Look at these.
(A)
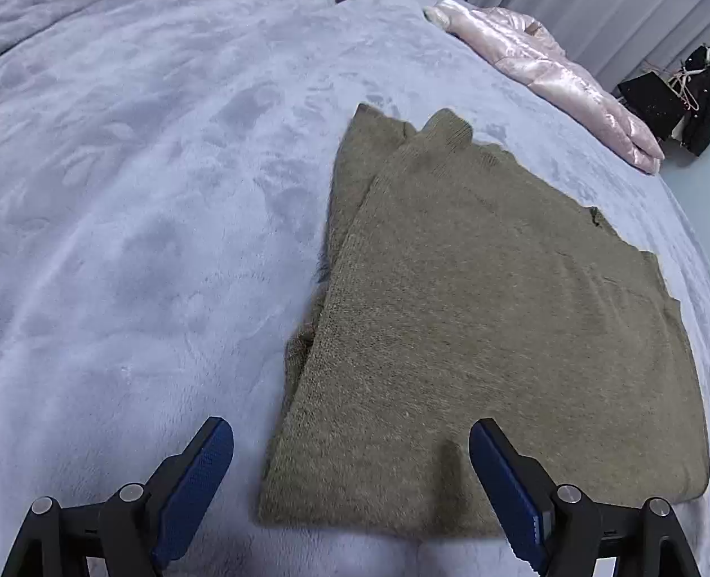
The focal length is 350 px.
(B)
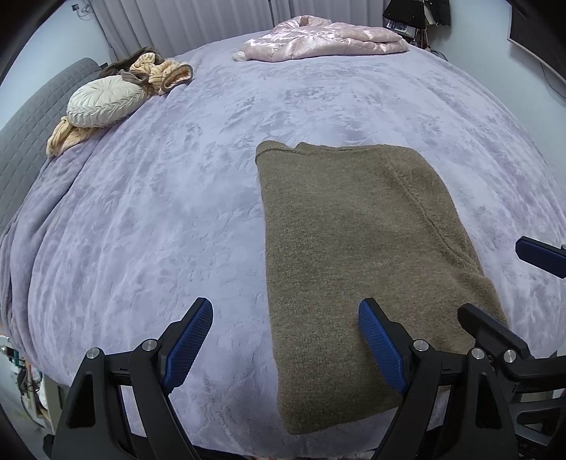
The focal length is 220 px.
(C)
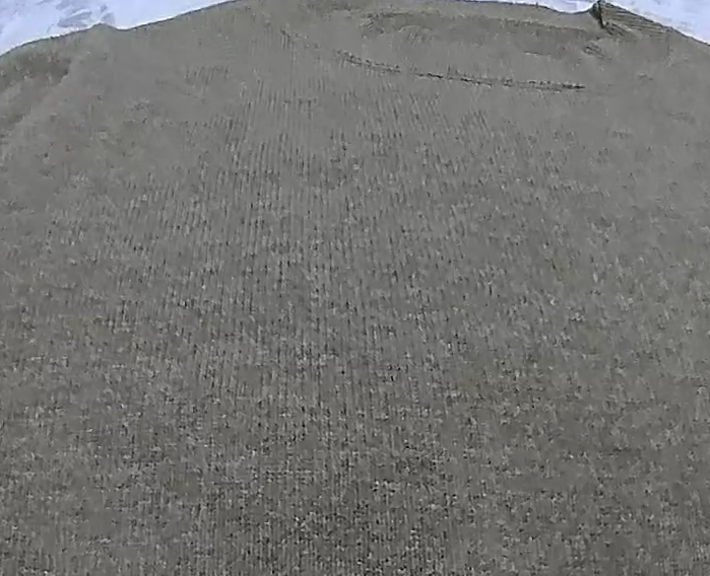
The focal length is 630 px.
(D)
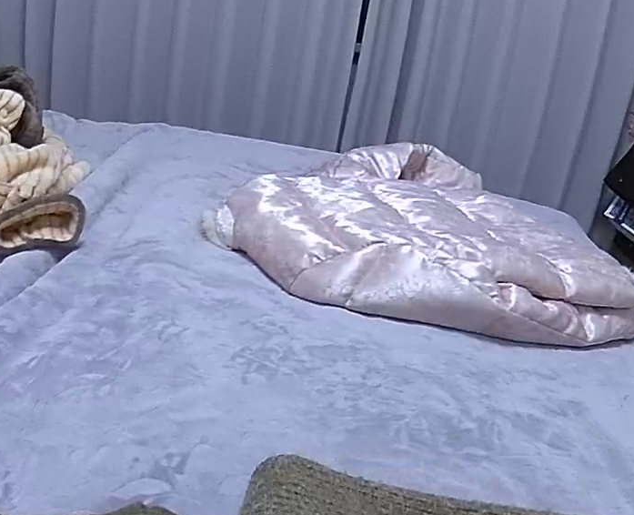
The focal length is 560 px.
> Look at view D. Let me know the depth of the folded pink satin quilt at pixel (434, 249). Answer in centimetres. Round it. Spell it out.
Sixty-seven centimetres
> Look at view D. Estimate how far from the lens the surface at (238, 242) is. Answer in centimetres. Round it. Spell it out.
Seventy-six centimetres
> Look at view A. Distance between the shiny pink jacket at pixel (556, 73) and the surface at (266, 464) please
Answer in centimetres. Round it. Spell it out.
Seventy-three centimetres
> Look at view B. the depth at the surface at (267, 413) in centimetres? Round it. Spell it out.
Fifteen centimetres
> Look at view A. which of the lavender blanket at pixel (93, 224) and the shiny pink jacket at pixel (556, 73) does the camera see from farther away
The shiny pink jacket
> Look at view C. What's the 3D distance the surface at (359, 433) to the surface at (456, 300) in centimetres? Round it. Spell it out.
Four centimetres
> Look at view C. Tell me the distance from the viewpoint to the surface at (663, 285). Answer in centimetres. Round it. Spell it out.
Fourteen centimetres
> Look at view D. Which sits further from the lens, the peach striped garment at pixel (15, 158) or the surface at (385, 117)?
The surface at (385, 117)
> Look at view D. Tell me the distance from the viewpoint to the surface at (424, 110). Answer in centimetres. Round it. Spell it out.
One hundred seventy centimetres
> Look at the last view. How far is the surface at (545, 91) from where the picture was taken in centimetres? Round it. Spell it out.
One hundred sixty-four centimetres
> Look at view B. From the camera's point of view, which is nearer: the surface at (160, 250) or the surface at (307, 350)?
The surface at (307, 350)
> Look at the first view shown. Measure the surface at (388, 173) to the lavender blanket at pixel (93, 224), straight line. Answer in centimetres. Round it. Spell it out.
Sixteen centimetres
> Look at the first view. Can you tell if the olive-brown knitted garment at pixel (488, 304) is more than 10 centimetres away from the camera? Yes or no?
Yes
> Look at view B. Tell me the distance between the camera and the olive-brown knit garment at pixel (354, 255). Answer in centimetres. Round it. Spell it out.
Sixteen centimetres
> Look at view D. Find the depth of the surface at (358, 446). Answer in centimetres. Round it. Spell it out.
Forty-one centimetres
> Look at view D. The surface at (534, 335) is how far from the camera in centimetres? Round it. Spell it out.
Sixty-five centimetres
